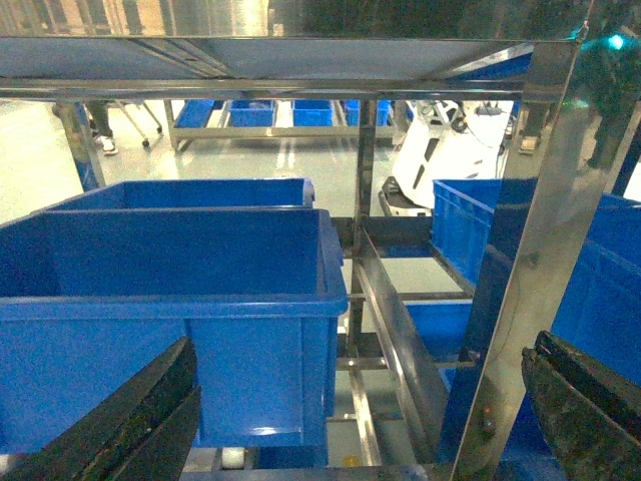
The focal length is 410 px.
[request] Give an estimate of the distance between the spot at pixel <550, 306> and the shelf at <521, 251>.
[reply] 5.0 centimetres
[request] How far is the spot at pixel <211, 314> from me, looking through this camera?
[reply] 34.3 centimetres
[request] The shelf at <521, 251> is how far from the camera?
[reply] 22.6 centimetres
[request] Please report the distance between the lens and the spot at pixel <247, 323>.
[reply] 35.5 centimetres
